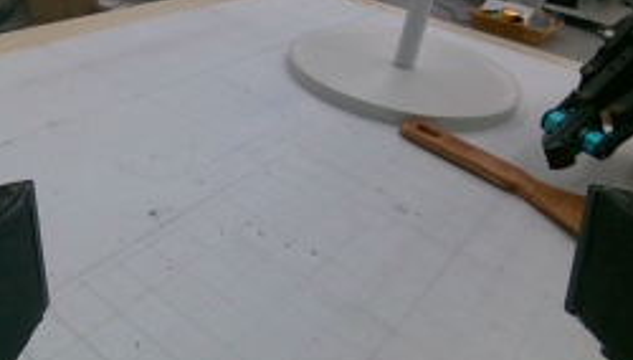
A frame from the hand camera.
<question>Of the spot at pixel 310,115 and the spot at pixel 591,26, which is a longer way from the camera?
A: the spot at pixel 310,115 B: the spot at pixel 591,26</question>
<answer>B</answer>
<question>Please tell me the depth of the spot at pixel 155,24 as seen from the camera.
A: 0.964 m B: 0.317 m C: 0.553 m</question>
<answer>C</answer>
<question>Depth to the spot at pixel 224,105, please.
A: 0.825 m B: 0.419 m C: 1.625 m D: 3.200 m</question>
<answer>B</answer>
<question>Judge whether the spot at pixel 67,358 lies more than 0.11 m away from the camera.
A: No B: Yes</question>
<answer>B</answer>
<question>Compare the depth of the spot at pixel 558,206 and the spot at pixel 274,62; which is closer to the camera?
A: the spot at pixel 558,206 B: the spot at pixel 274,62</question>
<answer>A</answer>
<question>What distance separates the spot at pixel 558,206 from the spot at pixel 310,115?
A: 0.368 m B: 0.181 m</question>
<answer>B</answer>
